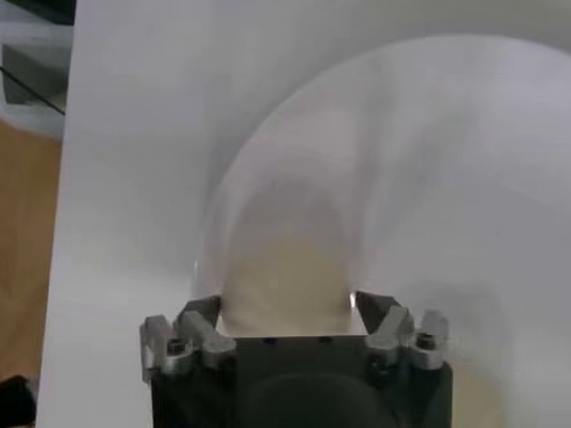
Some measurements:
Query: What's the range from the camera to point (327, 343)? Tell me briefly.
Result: The depth of point (327, 343) is 16.1 cm.
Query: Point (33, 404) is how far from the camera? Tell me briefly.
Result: Looking through the camera, point (33, 404) is about 89.3 cm away.
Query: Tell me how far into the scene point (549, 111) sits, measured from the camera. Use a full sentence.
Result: Relative to the camera, point (549, 111) sits at a depth of 23.3 cm.
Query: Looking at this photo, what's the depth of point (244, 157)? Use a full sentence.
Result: As far as I can tell, point (244, 157) is 23.5 cm from the camera.
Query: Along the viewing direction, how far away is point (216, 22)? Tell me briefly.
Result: Point (216, 22) appears at a camera distance of 26.4 cm.
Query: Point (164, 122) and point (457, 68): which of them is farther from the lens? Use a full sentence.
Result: Between point (457, 68) and point (164, 122), the one that lies farther from the camera is point (164, 122).
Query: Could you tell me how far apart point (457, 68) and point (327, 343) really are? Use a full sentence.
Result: A string stretched from point (457, 68) to point (327, 343) would measure 17.9 cm.
